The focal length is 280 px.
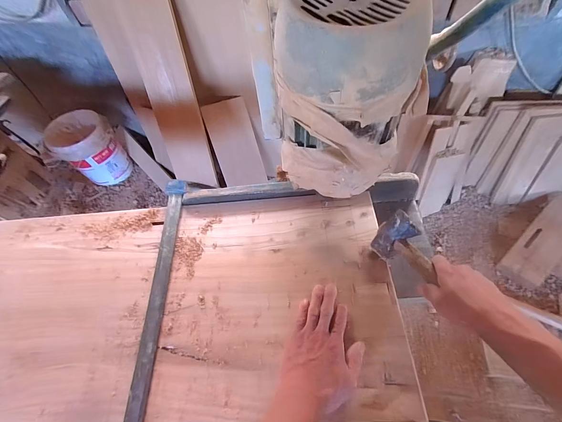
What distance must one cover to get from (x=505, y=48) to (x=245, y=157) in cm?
117.8

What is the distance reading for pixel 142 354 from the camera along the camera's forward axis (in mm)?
457

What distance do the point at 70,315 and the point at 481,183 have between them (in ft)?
5.72

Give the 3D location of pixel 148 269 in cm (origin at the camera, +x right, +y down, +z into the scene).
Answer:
(-26.5, 11.8, 55.1)

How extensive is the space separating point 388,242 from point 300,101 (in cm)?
30.5

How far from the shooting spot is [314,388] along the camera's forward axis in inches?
14.60

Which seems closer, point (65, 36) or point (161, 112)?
point (161, 112)

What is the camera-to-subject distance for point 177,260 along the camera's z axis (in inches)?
21.54

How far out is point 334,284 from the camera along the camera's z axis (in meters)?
0.49

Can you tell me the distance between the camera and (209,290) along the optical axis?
1.675ft

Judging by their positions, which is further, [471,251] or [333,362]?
[471,251]

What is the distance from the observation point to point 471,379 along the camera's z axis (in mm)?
1141

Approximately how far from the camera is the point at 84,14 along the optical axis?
122.7 cm

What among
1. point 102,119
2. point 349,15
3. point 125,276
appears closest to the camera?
point 349,15

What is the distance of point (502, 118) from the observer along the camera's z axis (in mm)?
1183

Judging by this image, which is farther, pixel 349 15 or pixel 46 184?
pixel 46 184

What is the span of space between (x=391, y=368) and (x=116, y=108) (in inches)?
74.57

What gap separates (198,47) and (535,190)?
1.72 m

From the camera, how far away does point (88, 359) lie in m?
0.47

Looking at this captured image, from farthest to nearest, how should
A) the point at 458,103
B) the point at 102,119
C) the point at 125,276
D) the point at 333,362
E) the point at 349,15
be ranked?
the point at 102,119 → the point at 458,103 → the point at 125,276 → the point at 333,362 → the point at 349,15

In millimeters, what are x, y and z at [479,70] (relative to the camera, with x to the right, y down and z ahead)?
(819, -577, 1140)

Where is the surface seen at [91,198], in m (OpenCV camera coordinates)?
(-1.238, -0.080, 1.809)

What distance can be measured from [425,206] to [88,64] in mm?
1855
